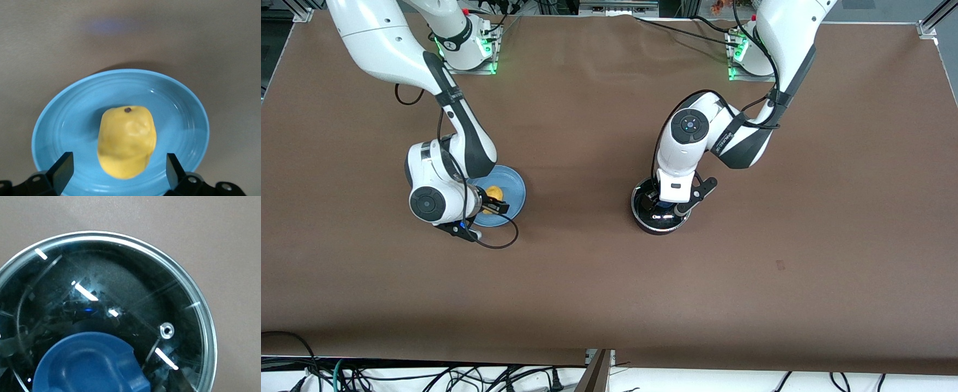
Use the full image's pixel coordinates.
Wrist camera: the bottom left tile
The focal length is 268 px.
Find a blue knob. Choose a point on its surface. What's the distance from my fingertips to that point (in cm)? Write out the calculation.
Where the fingertips would meet: at (90, 374), depth ≈ 16.4 cm
Blue knob: at (91, 381), depth ≈ 14.2 cm
Forward = object depth - fingertip depth = 14.2 - 16.4 = -2.2 cm
Right of the fingertips ≈ 0.2 cm
Down from the fingertips ≈ -0.5 cm
Total distance = √(forward² + right² + down²) = √((-2.2)² + 0.2² + (-0.5)²) = 2.3 cm
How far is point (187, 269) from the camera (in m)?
0.270
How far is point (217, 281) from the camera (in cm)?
27.2
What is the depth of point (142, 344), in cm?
23.4
